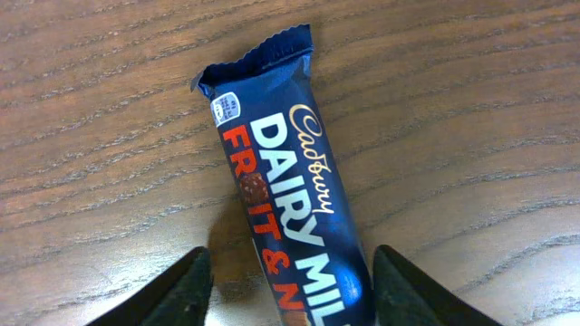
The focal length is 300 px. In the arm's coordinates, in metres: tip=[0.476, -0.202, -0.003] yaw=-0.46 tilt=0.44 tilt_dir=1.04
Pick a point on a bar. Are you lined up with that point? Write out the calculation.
Bar: at (281, 172)
Spot straight below the gripper: (286, 269)
Error right in the image ≈ -0.002 m
Error up in the image ≈ 0.033 m
Image right, in the arm's axes = (cos(yaw), sin(yaw)) = (cos(-0.46), sin(-0.46)) = (0.896, -0.444)
Image up, in the arm's axes = (-sin(yaw), cos(yaw)) = (0.444, 0.896)
Move = error right × image right + error up × image up = -0.002 × (0.896, -0.444) + 0.033 × (0.444, 0.896) = (0.013, 0.030) m
New position = tip + move = (0.476, -0.202) + (0.013, 0.030) = (0.489, -0.172) m
Length of the move = √(0.013² + 0.030²) = 0.033 m
Lined up (within 0.02 m)? 0.033 ≥ 0.02, so no
